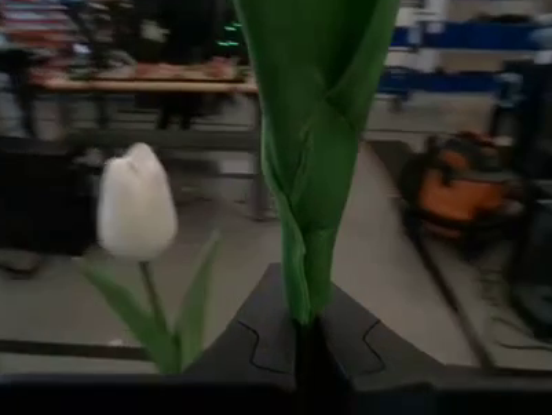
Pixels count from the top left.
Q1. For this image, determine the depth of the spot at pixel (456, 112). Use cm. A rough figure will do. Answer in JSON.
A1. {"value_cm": 482}

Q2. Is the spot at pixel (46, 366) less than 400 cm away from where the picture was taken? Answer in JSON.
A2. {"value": true}

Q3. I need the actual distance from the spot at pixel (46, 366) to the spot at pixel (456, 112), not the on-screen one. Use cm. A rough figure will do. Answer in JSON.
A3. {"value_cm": 451}

